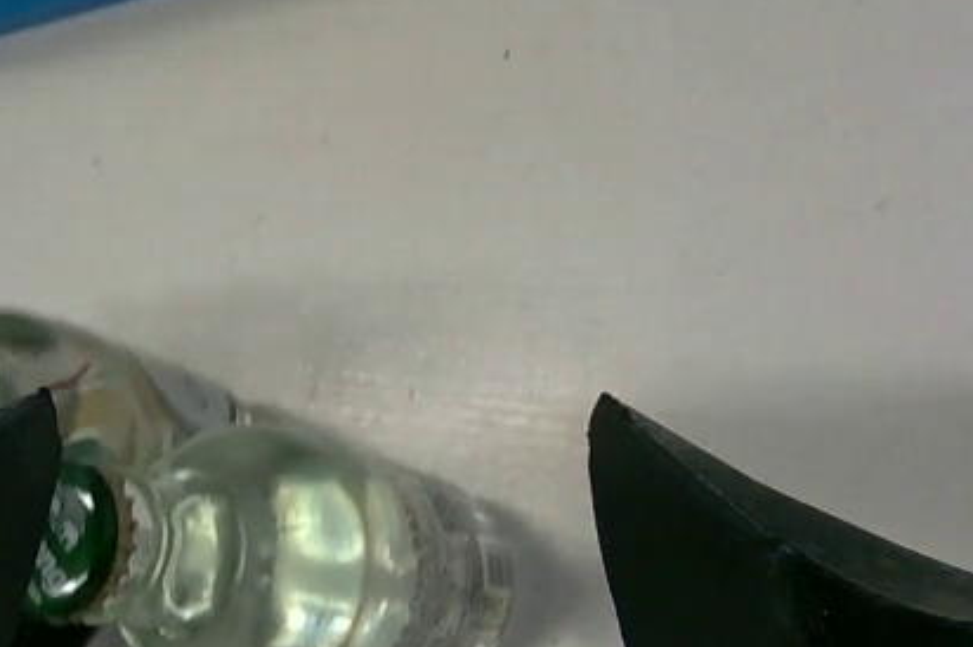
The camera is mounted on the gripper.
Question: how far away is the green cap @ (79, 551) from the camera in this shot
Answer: 16.5 centimetres.

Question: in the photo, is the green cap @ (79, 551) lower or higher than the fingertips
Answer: In the photo, the green cap @ (79, 551) appears lower than the fingertips.

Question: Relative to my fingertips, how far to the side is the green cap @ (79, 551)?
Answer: 4.3 centimetres to the left, more or less.

